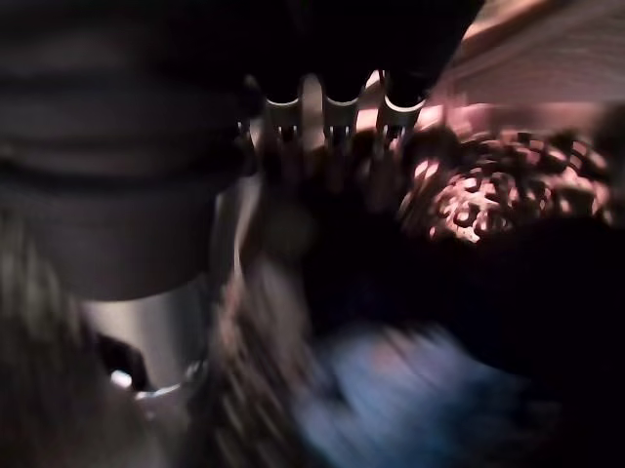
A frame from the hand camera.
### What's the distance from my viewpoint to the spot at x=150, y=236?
Around 7.3 centimetres.

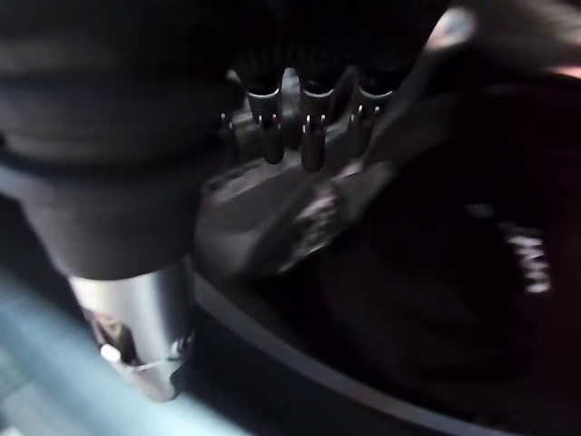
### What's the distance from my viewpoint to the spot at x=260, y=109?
Around 12.6 centimetres.

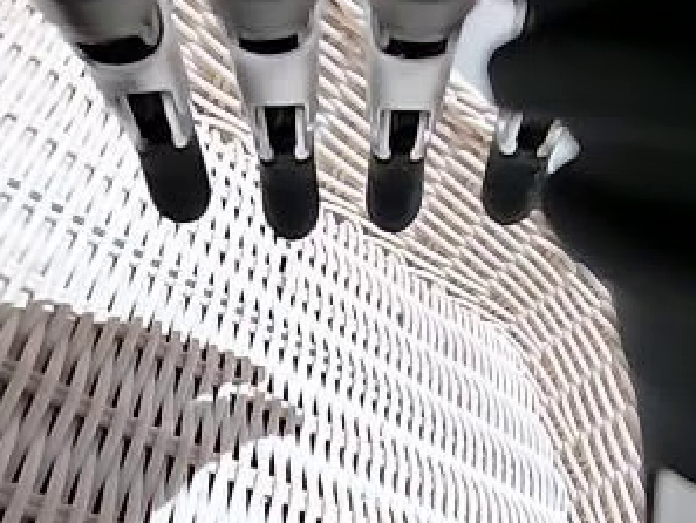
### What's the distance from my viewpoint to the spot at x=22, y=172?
Around 20.6 centimetres.

